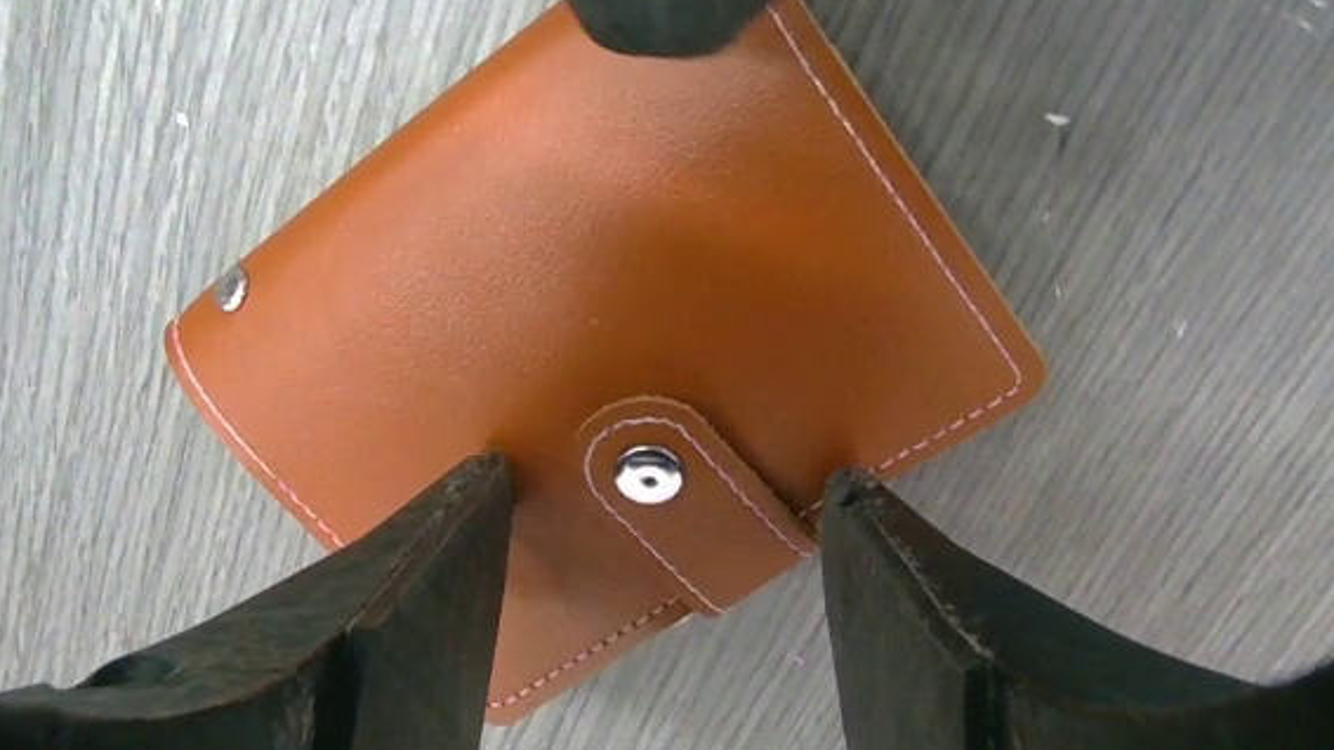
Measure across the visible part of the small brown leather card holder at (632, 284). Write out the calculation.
Physical size: about 10.1 cm
Edge pixels: (320, 539), (889, 134)
Size in the image = sqrt((889 - 320)^2 + (539 - 134)^2) = 698 px
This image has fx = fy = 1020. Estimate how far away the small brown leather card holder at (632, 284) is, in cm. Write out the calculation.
Depth = focal length * physical size / size in the image = 1020 * 10.1 / 698 = 14.8 cm
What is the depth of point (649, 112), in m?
0.128
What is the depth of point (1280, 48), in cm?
13.3
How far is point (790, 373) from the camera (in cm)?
13.9
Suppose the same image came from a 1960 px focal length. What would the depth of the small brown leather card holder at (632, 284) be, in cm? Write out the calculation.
Depth = focal length * physical size / size in the image = 1960 * 10.1 / 698 = 28.4 cm
